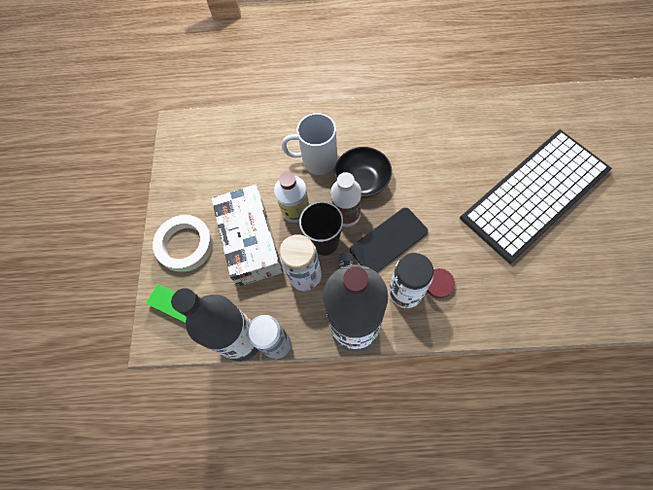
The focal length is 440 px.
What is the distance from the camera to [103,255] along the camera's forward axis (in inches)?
69.56

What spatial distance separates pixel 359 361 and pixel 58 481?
107.8cm

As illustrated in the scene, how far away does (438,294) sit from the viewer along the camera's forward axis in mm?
816

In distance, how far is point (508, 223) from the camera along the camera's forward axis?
0.85m

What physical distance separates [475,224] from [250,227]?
0.43 metres

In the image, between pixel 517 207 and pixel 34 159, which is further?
pixel 34 159

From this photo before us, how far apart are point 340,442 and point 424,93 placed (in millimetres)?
1118

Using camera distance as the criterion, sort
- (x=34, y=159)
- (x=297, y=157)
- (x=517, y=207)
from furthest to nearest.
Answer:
(x=34, y=159) > (x=297, y=157) > (x=517, y=207)

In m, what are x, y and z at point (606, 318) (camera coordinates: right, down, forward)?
(0.505, 0.132, 0.796)

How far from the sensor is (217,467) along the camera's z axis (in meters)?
1.47

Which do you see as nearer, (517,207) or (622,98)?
(517,207)

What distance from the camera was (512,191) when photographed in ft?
2.88

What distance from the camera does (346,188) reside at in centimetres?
76.5

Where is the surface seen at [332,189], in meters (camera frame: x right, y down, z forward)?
(0.011, -0.101, 0.805)

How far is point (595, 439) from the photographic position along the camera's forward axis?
1.43 metres

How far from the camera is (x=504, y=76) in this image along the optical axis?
1.98 meters

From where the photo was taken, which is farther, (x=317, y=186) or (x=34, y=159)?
(x=34, y=159)

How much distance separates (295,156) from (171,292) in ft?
1.21

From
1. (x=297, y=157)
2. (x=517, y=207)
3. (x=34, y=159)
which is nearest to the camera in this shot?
(x=517, y=207)

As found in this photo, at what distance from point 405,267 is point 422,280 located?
3.3 cm

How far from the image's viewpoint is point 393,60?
204.3 centimetres

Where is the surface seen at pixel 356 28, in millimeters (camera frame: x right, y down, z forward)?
(142, -1039, 2127)

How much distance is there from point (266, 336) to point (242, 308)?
0.562 ft
